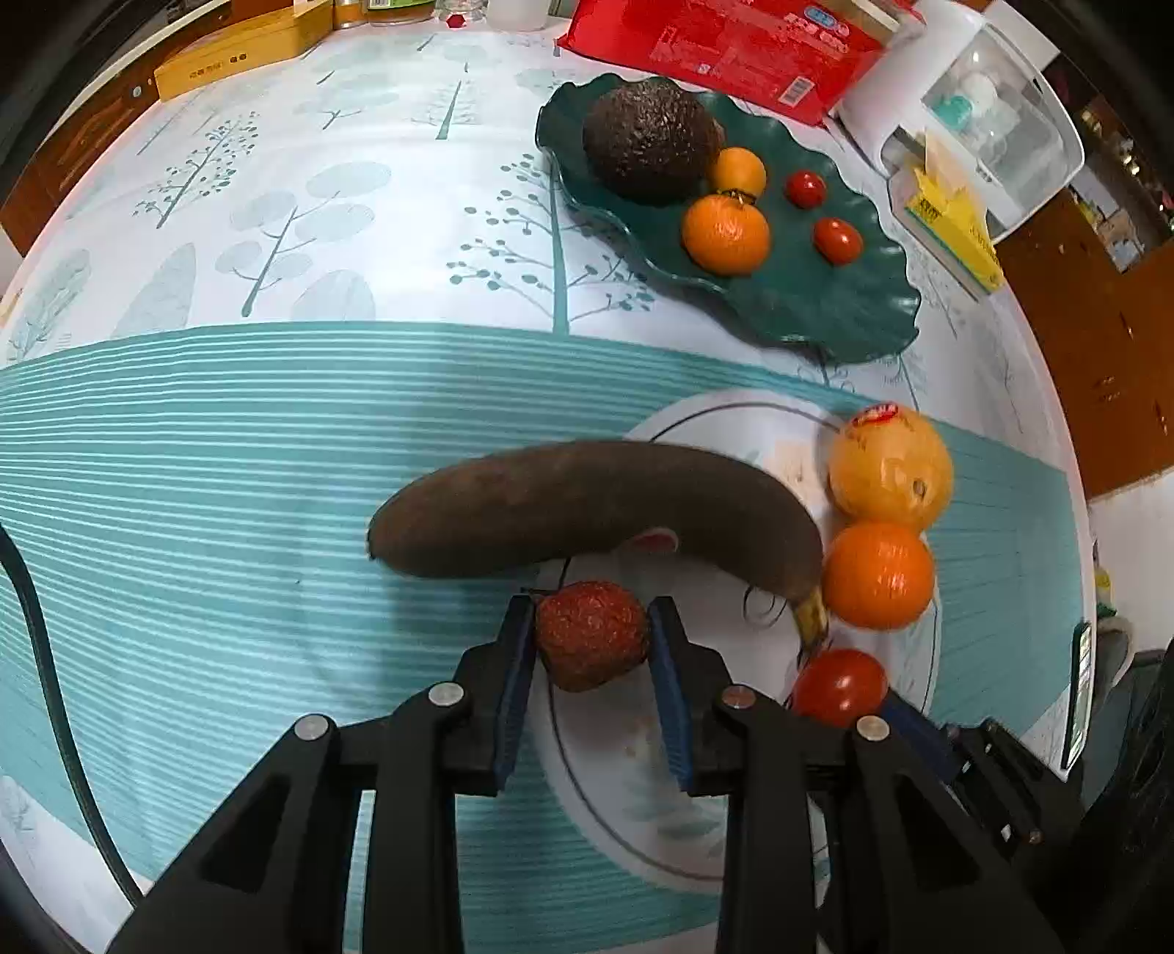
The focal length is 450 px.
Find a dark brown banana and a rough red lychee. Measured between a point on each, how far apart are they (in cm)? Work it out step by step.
Dark brown banana: at (587, 507), depth ≈ 11.0 cm
Rough red lychee: at (591, 635), depth ≈ 10.4 cm
Difference across the image ≈ 3.0 cm
Depth difference = 11.0 - 10.4 = 0.6 cm
Distance = √(difference across the image² + depth difference²) = √(3.0² + 0.6²) = 3.1 cm
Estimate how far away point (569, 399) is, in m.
0.151
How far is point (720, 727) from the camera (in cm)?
7.4
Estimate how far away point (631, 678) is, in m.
0.131
